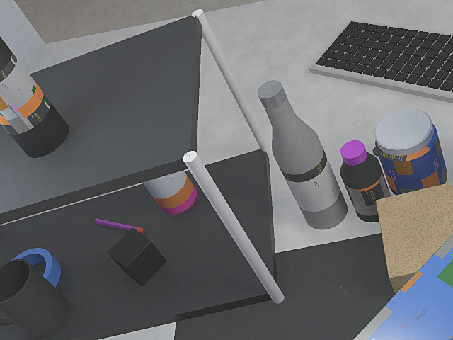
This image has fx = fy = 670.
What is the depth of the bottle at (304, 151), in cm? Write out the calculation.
Actual span ≈ 5.8 cm
Opposite edges: (278, 165), (320, 144)
Apparent span = sqrt((320 - 278)^2 + (165 - 144)^2) = 47 px
Distance from the camera = focal length * actual span / apparent span = 670 * 5.8 / 47 = 82.7 cm
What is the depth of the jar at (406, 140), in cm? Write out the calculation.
Actual span ≈ 10.3 cm
Opposite edges: (399, 110), (418, 189)
Apparent span = sqrt((418 - 399)^2 + (189 - 110)^2) = 81 px
Distance from the camera = focal length * actual span / apparent span = 670 * 10.3 / 81 = 85.2 cm
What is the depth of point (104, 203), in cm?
108.9
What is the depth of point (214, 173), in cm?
103.5
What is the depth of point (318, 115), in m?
1.055
